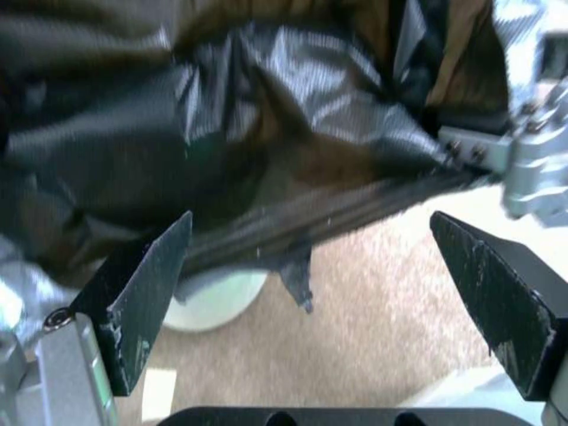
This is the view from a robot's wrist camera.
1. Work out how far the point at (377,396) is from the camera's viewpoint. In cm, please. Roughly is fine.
35 cm
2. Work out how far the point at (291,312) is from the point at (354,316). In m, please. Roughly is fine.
0.09 m
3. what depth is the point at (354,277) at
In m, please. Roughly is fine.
0.42 m
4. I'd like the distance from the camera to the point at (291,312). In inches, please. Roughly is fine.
15 in
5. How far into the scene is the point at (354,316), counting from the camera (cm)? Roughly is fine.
39 cm
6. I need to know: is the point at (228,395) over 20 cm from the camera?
yep
